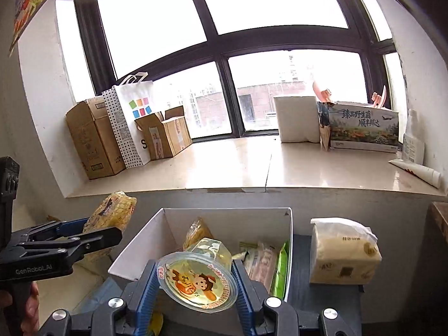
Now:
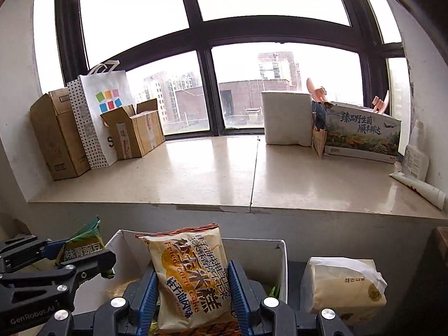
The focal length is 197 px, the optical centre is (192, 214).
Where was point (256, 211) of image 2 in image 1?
[270, 190]
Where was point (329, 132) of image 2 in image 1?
[333, 128]
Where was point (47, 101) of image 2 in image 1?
[84, 108]
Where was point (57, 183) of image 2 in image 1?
[94, 181]
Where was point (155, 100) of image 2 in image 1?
[181, 106]
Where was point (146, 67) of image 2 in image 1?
[170, 77]
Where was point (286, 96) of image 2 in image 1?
[295, 99]
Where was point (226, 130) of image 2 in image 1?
[246, 132]
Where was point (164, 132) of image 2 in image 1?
[191, 136]
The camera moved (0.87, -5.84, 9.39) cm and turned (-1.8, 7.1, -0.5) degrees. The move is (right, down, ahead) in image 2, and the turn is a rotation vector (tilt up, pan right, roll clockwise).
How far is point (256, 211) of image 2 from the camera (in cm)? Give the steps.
Match in image 1: (270, 190)
Lens distortion: too large to triangulate
Depth ≈ 32.6 cm
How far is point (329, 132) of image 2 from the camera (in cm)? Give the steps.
Match in image 1: (333, 128)
Lens distortion: too large to triangulate
Depth ≈ 42.9 cm
